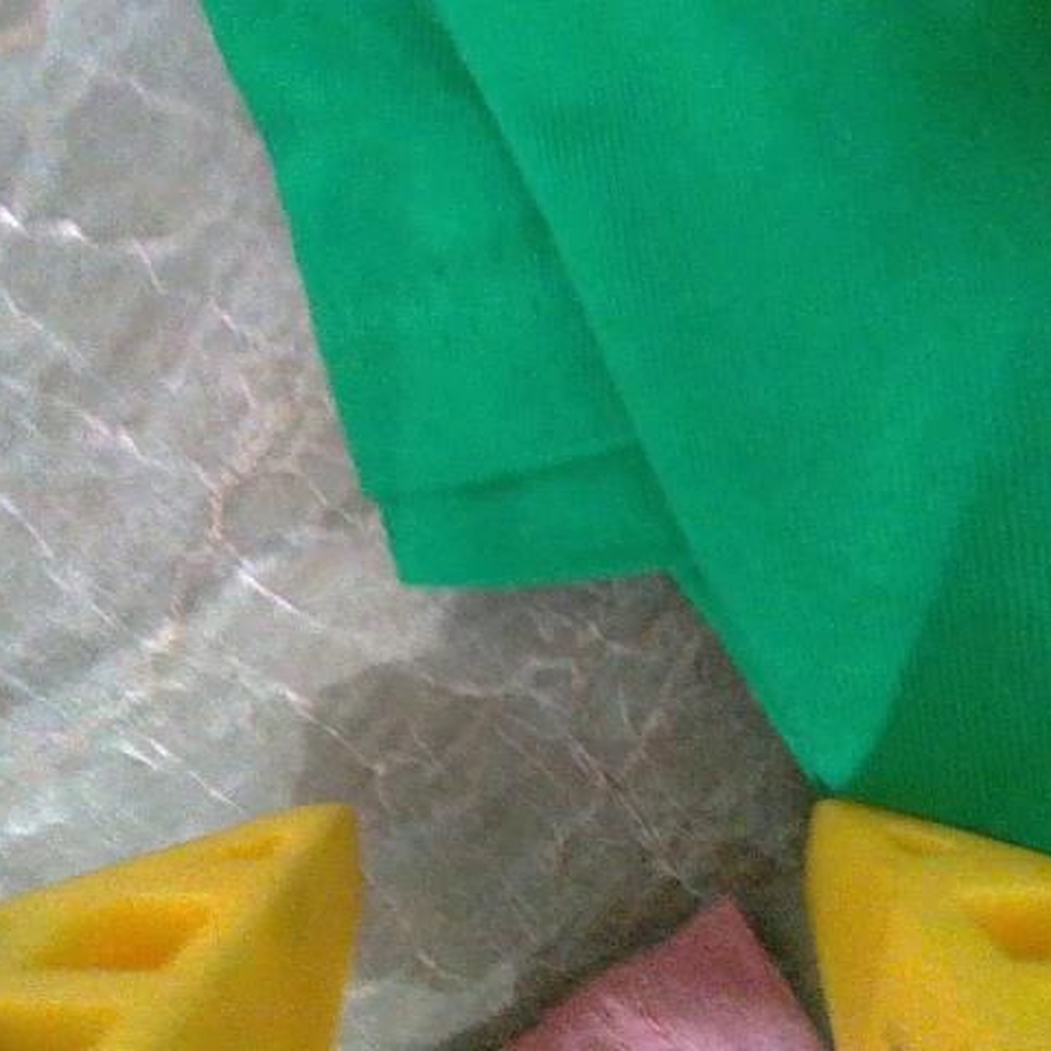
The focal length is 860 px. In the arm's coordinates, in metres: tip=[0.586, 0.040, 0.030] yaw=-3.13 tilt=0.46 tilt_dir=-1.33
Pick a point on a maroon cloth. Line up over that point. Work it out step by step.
Maroon cloth: at (706, 990)
Spot straight below the gripper: (589, 818)
Error right in the picture ≈ 0.014 m
Error up in the picture ≈ -0.019 m
Picture right, in the arm's axes = (cos(yaw), sin(yaw)) = (cos(-3.13), sin(-3.13)) = (-1.000, -0.012)
Picture up, in the arm's axes = (-sin(yaw), cos(yaw)) = (0.012, -1.000)
Move = error right · picture right + error up · picture up = 0.014 · (-1.000, -0.012) + (-0.019) · (0.012, -1.000) = (-0.014, 0.019) m
New position = tip + move = (0.586, 0.040) + (-0.014, 0.019) = (0.572, 0.059) m
Distance to move = √((-0.014)² + 0.019²) = 0.024 m
Lined up to begin with (within 0.02 m)? 0.024 ≥ 0.02, so no
